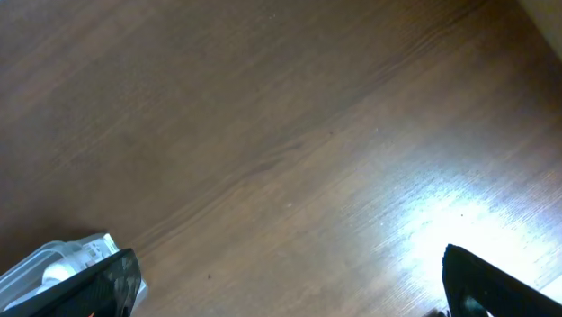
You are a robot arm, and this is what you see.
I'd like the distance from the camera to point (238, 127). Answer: Approximately 416 millimetres
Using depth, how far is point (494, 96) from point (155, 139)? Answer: Approximately 491 millimetres
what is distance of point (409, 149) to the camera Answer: Approximately 418 millimetres
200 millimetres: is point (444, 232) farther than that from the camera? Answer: Yes
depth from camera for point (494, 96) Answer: Approximately 418 millimetres
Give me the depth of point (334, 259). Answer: Approximately 418 millimetres
